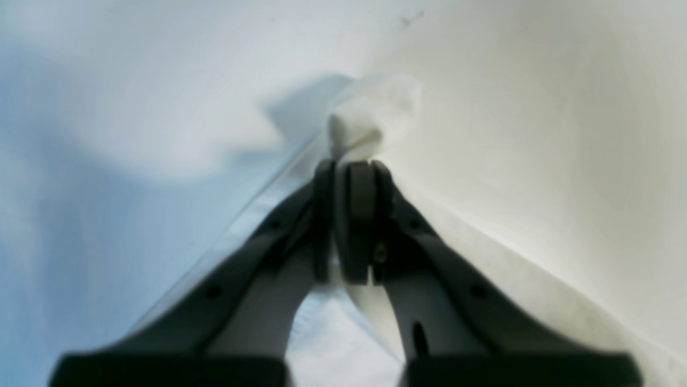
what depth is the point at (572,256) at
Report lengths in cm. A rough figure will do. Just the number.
13
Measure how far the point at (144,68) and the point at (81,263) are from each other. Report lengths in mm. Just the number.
82
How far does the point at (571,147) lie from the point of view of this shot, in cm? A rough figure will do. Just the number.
13
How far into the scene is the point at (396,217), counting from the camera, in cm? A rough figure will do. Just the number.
9
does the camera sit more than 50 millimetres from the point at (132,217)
yes
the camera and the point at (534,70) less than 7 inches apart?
yes
